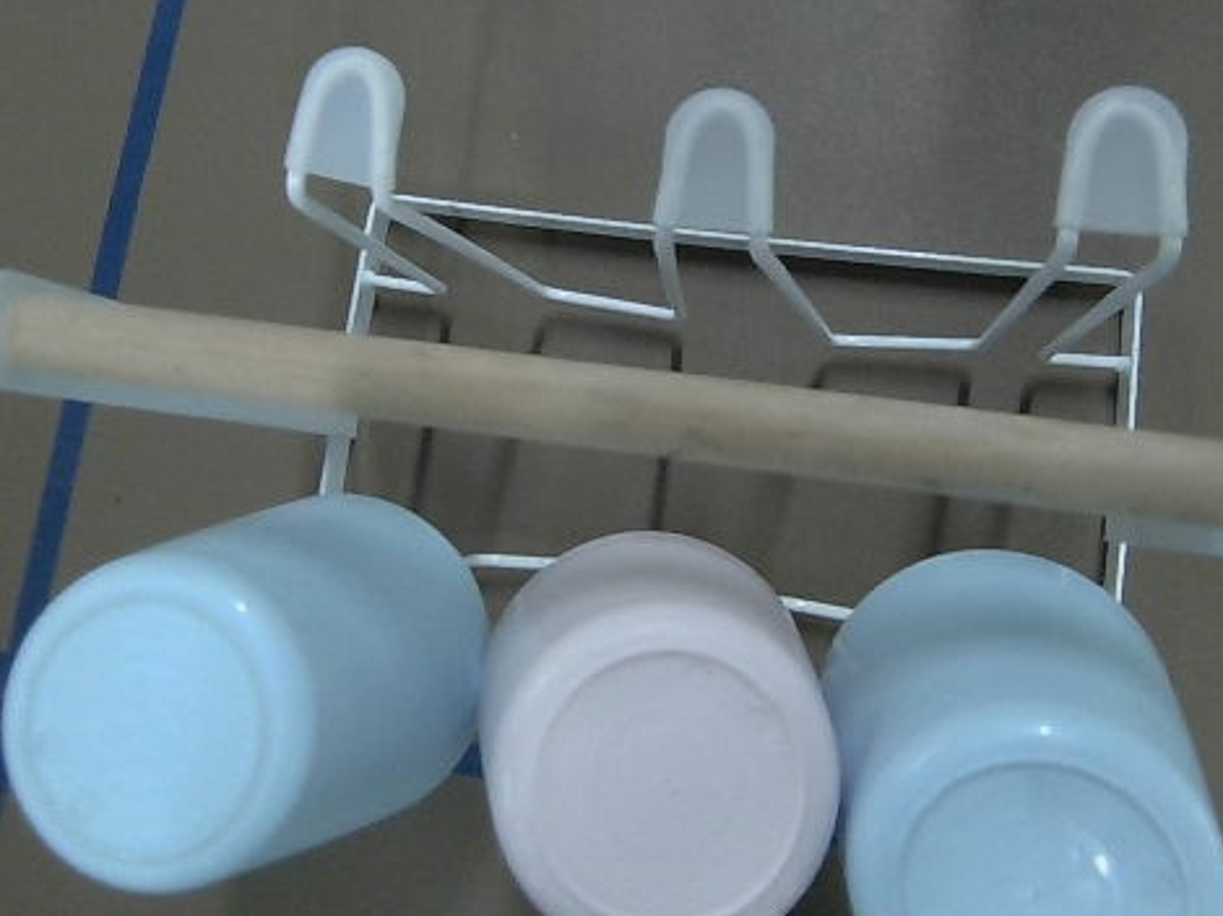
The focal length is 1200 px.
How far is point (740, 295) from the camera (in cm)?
36.4
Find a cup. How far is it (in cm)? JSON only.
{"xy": [240, 693], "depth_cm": 20.2}
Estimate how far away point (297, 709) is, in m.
0.202
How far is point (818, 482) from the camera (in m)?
0.353
